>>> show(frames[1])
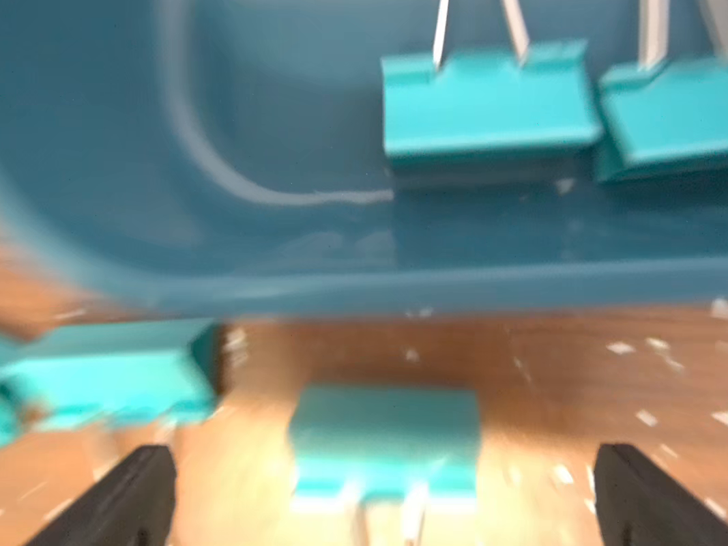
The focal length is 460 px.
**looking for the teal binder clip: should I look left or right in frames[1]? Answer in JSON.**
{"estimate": "right"}

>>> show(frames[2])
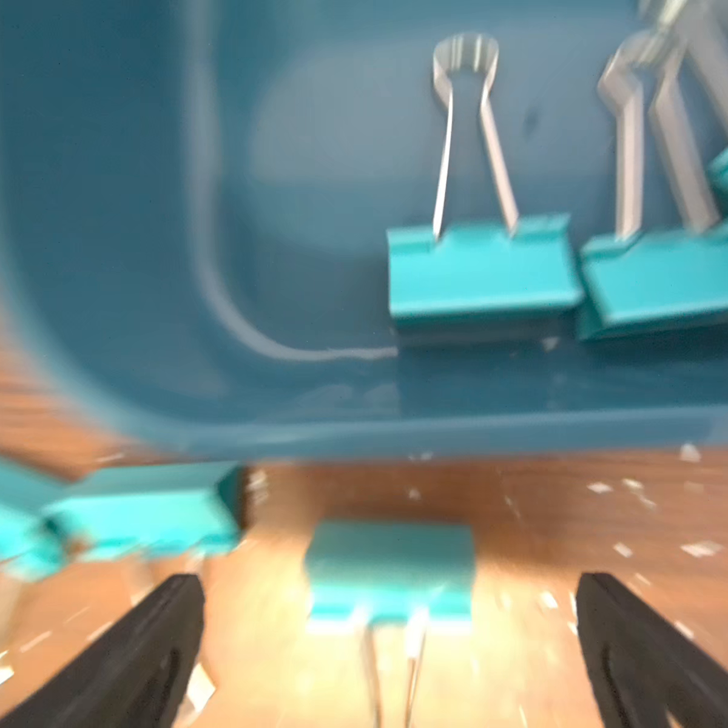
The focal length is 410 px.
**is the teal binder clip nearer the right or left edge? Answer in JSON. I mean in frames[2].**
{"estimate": "right"}

